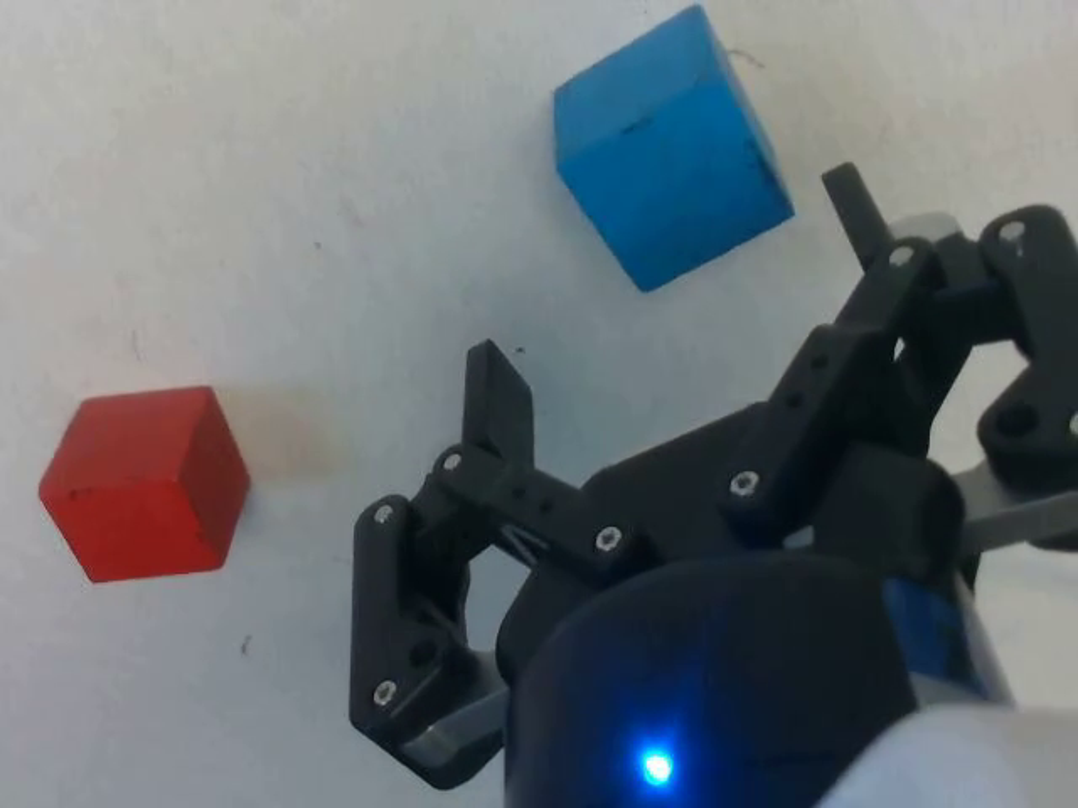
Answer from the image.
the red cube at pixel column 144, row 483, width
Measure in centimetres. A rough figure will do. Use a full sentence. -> The real-world width of the red cube at pixel column 144, row 483 is close to 7 centimetres.
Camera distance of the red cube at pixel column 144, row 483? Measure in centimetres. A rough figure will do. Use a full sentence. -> The estimated depth of the red cube at pixel column 144, row 483 from the camera is 35 centimetres.
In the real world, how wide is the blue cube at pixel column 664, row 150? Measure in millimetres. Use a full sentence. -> To fit around the blue cube at pixel column 664, row 150, the fingers should spread 50 millimetres.
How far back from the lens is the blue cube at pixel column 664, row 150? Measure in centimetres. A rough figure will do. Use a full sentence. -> The distance between the lens and the blue cube at pixel column 664, row 150 is 27 centimetres.
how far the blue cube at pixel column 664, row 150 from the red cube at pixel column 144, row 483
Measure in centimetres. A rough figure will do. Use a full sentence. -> The red cube at pixel column 144, row 483 lies at a distance from the blue cube at pixel column 664, row 150 of about 21 centimetres.
